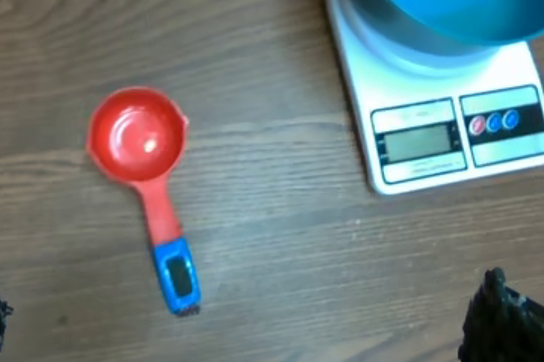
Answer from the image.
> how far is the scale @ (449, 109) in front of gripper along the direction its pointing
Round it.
Looks like 27 centimetres.
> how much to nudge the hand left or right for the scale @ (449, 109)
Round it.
16 centimetres to the right, more or less.
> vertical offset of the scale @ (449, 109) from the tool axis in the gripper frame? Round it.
Move 8 centimetres down.
